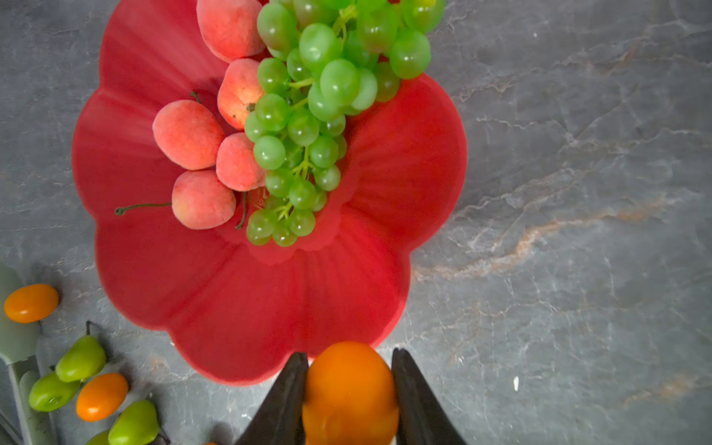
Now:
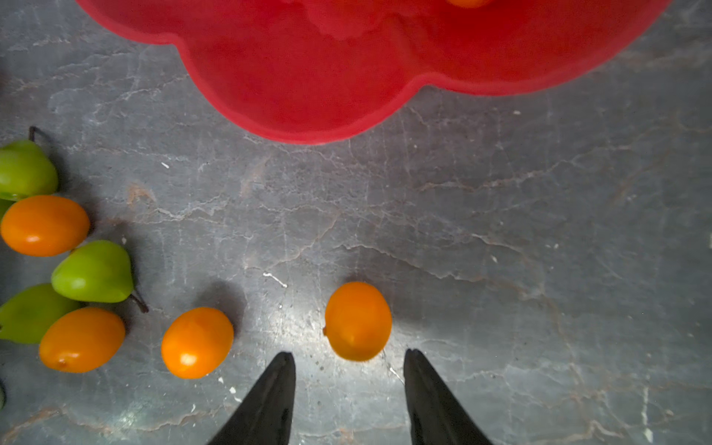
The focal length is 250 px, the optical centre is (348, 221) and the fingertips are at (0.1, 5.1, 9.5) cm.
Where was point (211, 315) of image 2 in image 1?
out of view
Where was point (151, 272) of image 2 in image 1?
[170, 416]
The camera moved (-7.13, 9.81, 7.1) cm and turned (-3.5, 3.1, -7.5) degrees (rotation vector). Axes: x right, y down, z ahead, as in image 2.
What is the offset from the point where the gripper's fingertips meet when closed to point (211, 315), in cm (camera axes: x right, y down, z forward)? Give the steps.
Same point in image 1: out of view, so can't triangulate
Depth ≈ 13.2 cm
Right of the camera ≈ -7.3 cm
Down from the camera ≈ 4.6 cm
From the fingertips = (right, down, depth) - fingertips = (-7.3, 4.6, 13.2) - (0.1, 5.1, 9.5) = (-7.4, -0.5, 3.7) cm
Is that point where the fingertips would close? no
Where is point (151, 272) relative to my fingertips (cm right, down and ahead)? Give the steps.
Same point in image 1: (170, 416)
Lens distortion: small, but non-square pixels can throw off triangulation
Depth ≈ 15.4 cm
Right of the camera ≈ -12.2 cm
Down from the camera ≈ 2.9 cm
From the fingertips = (right, down, depth) - fingertips = (-12.2, 2.9, 15.4) - (0.1, 5.1, 9.5) = (-12.3, -2.2, 5.9) cm
Is that point where the fingertips would close? no
